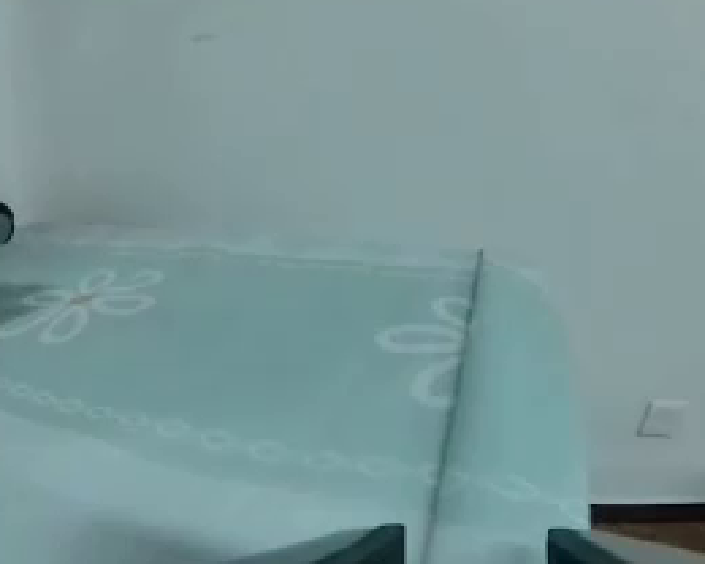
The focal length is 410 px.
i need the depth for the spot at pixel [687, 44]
The distance from the camera to the spot at pixel [687, 44] is 43.3 centimetres.

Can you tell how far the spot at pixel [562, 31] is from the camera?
In this image, the depth of the spot at pixel [562, 31] is roughly 49.6 centimetres.

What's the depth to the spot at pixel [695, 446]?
The estimated depth of the spot at pixel [695, 446] from the camera is 64.9 centimetres.

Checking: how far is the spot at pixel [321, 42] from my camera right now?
The spot at pixel [321, 42] lies at roughly 61.4 centimetres from the camera.

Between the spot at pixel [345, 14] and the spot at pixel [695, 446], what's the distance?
Straight-line distance, the spot at pixel [345, 14] to the spot at pixel [695, 446]: 109.2 centimetres.

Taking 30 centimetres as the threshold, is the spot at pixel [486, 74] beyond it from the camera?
Yes

